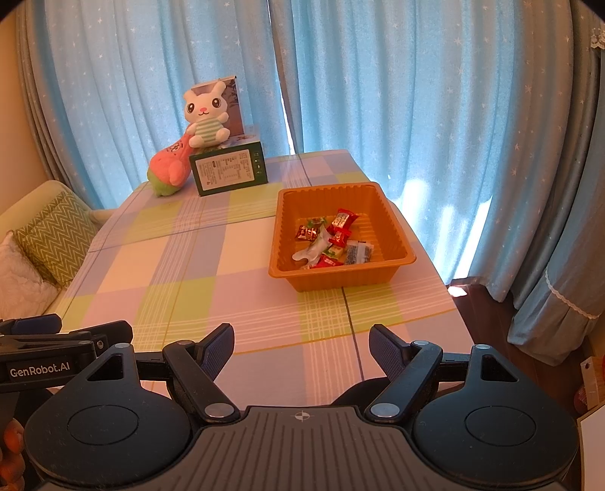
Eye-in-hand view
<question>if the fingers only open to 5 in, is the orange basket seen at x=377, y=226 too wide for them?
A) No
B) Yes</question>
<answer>B</answer>
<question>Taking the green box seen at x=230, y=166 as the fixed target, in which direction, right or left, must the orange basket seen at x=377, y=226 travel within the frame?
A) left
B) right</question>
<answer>A</answer>
